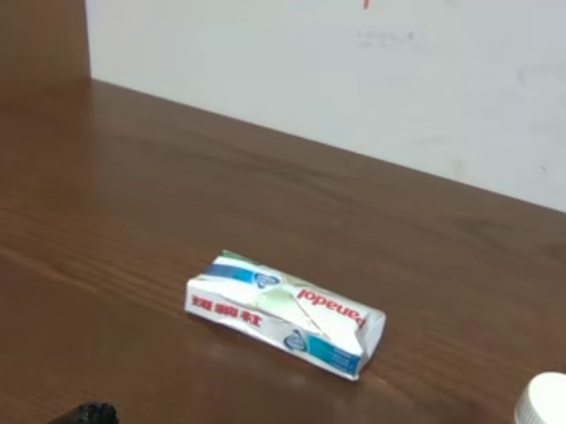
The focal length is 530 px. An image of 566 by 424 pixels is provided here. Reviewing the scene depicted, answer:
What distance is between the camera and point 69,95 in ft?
2.256

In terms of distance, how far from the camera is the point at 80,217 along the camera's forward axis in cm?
45.6

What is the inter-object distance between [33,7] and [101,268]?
38.2cm

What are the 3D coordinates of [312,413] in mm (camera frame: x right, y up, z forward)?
(17, -115, 299)

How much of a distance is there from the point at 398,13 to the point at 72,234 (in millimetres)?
372

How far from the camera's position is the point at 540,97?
0.515 meters

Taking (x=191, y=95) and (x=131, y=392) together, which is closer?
(x=131, y=392)

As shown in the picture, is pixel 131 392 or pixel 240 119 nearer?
pixel 131 392

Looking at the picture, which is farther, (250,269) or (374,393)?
(250,269)

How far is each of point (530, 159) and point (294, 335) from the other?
36.5cm

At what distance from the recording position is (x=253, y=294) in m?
0.336

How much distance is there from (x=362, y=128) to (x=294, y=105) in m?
0.086

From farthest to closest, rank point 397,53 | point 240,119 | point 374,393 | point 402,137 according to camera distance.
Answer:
1. point 240,119
2. point 402,137
3. point 397,53
4. point 374,393

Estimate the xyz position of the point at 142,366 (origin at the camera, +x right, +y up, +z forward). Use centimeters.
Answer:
(-8.1, -9.1, 32.2)

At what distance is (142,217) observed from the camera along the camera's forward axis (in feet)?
1.525

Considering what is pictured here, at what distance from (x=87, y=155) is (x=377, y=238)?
0.975 ft

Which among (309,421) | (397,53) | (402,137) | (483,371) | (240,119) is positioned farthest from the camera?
(240,119)

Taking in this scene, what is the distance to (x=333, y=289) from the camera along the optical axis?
0.401 meters

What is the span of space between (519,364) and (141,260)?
0.286m

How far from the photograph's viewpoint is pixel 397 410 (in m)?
0.304

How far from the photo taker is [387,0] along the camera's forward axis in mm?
542

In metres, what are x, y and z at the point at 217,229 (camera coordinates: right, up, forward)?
(-0.053, -0.015, 0.460)

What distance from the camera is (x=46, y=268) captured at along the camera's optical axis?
0.396 m
